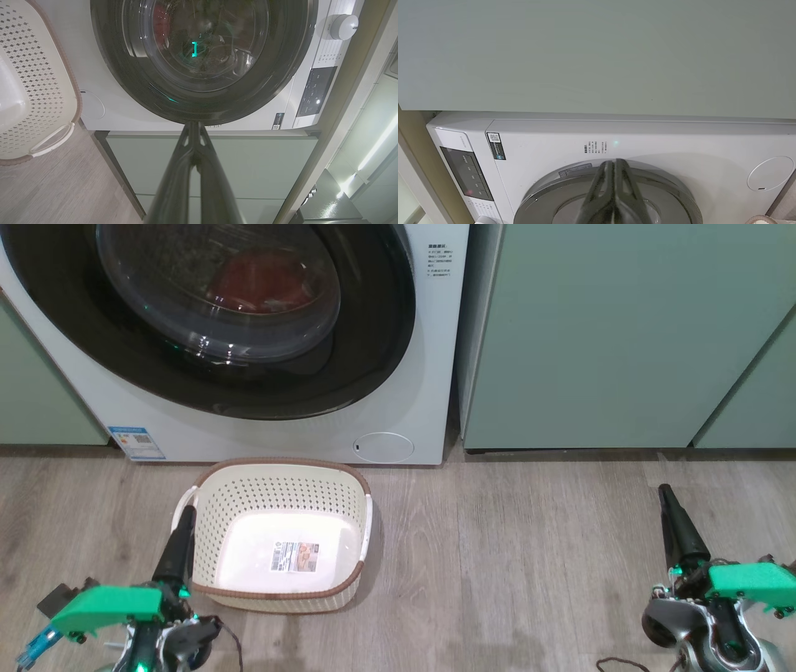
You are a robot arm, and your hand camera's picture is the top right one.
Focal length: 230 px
how far apart the surface at [665, 58] and the door at pixel [677, 203]
=> 32.2 cm
From where this photo was taken, how far away is the surface at [763, 154]?
=> 46.0 cm
Give me the range from the camera to the door at pixel [677, 203].
=> 48.1 cm
Estimate how far the surface at [772, 42] lies from the surface at [763, 154] in the physical scene.
=> 24.5 cm
Say the depth of the surface at [724, 203].
=> 53.7 cm
What's the additional depth of the surface at [660, 212] compared with the surface at [772, 42]?
=> 15.3 cm
